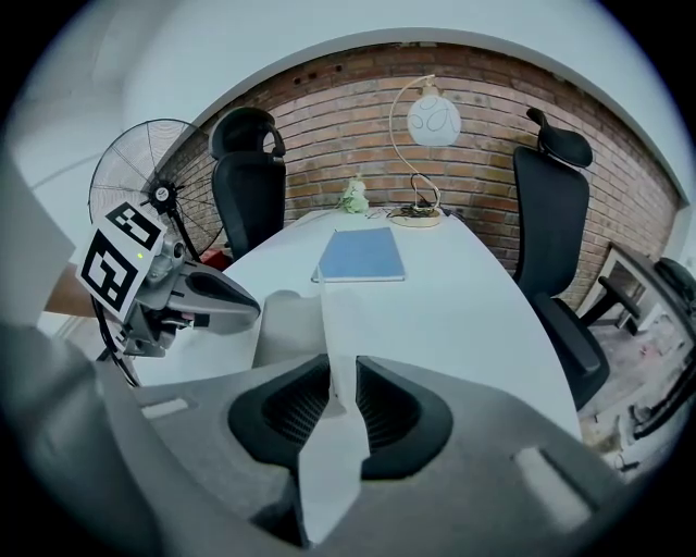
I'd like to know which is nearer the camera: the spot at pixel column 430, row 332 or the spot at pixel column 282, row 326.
The spot at pixel column 430, row 332.
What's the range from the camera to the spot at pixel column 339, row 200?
The spot at pixel column 339, row 200 sits about 74.5cm away.
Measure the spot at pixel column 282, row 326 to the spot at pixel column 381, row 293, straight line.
They're about 14.3cm apart.
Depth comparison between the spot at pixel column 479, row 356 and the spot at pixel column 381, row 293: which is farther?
It would be the spot at pixel column 381, row 293.
